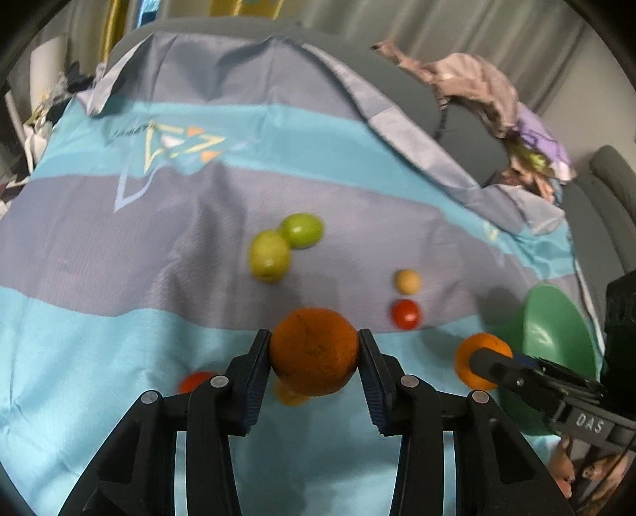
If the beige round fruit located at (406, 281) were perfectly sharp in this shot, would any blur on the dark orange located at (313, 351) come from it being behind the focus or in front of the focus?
in front of the focus

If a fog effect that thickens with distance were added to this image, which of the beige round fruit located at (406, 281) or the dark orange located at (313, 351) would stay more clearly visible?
the dark orange

